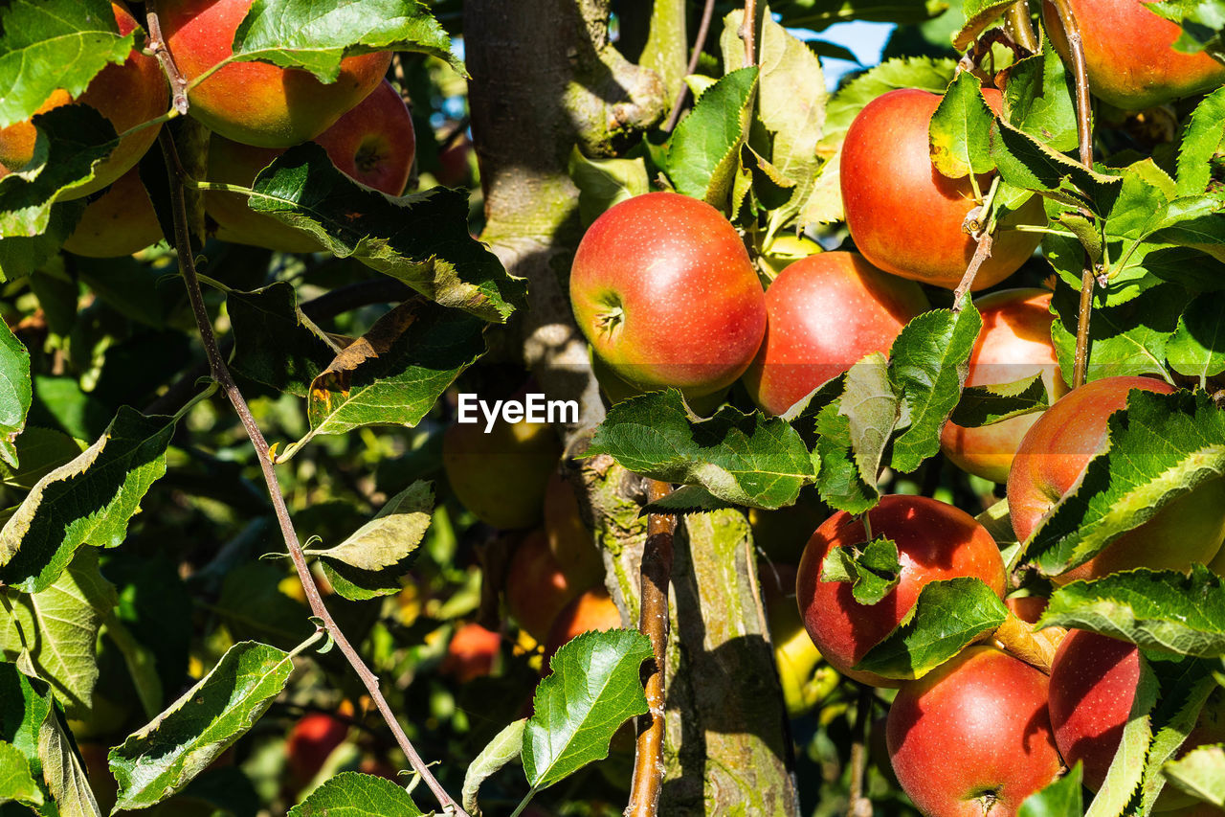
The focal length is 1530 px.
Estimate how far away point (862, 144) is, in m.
0.62
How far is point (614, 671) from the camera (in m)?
0.55
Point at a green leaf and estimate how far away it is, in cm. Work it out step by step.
Location: (389, 232)
Edges: (260, 170), (522, 296)
Span in pixels = √((522 − 260)² + (296 − 170)²) = 291 px
True span ≈ 10.6 cm
Depth = focal length × true span ÷ span in pixels = 1530 × 10.6 ÷ 291 = 55.7 cm
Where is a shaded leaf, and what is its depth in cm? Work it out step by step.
Location: (707, 448)
Edges: (599, 426), (812, 475)
Span in pixels = √((812 − 599)² + (475 − 426)²) = 219 px
True span ≈ 7.5 cm
Depth = focal length × true span ÷ span in pixels = 1530 × 7.5 ÷ 219 = 52.4 cm
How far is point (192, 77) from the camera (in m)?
0.54
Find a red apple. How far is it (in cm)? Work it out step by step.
Location: (920, 566)
Edges: (808, 629), (974, 519)
Span in pixels = √((974 − 808)² + (629 − 519)²) = 199 px
True span ≈ 7.3 cm
Depth = focal length × true span ÷ span in pixels = 1530 × 7.3 ÷ 199 = 56.1 cm
